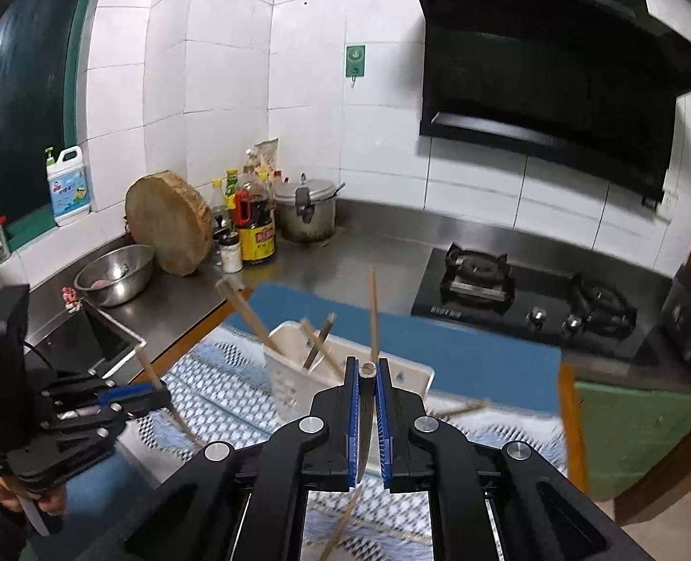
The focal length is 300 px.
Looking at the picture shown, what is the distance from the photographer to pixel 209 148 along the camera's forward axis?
85.6cm

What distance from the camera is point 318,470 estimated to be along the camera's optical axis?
0.064 metres

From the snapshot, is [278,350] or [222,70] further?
[222,70]

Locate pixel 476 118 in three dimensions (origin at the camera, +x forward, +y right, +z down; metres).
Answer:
(0.776, 0.396, -0.509)

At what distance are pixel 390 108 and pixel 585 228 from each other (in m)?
0.804

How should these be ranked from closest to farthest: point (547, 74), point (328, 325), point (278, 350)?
point (328, 325) < point (278, 350) < point (547, 74)

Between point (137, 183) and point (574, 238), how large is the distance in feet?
4.747

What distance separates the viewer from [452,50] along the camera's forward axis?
2.197 ft

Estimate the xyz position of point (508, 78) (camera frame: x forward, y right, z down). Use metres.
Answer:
(0.648, 0.468, -0.606)

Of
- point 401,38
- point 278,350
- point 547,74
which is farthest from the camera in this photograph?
point 401,38

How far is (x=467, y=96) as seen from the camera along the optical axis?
0.733 meters

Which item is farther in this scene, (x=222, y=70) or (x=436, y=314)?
(x=222, y=70)

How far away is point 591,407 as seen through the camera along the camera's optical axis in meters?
0.503

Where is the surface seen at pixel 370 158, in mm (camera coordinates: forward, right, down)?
(1024, 85, -440)

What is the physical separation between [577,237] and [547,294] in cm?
30.2

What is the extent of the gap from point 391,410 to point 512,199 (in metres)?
1.021

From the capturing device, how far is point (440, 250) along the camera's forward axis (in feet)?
3.290

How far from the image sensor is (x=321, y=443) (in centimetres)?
7.3

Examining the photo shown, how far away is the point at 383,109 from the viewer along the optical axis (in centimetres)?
92.1

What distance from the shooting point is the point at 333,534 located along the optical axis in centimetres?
25.7

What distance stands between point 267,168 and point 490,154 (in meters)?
0.818

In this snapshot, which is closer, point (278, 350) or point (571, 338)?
point (278, 350)

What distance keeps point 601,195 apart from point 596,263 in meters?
0.249
